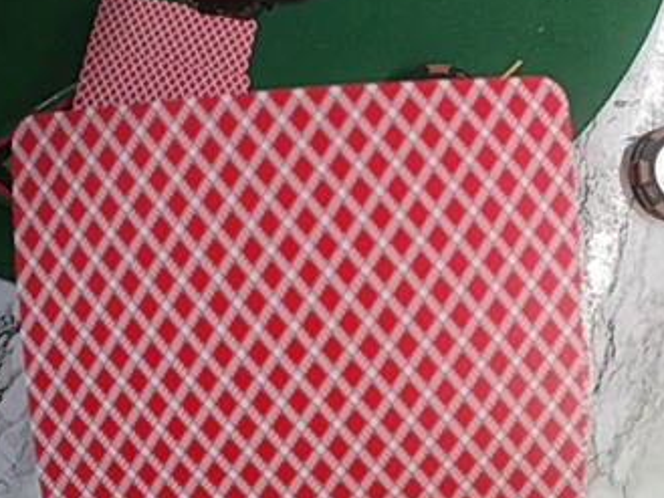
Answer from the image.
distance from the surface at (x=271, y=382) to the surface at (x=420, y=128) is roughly 30 mm
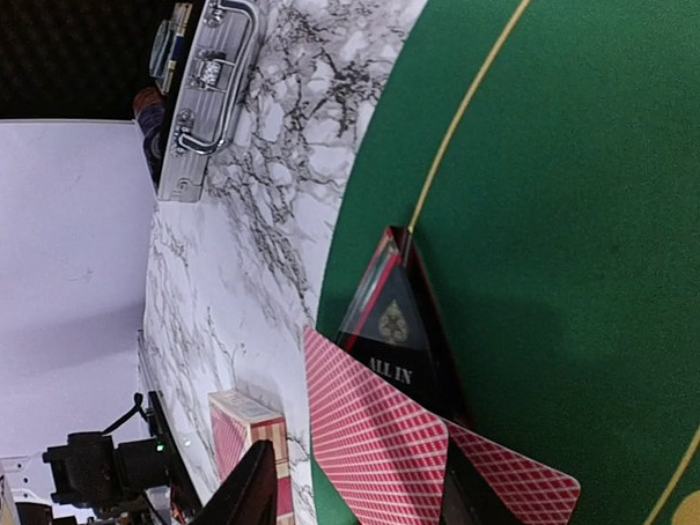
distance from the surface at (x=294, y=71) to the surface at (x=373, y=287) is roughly 122 mm
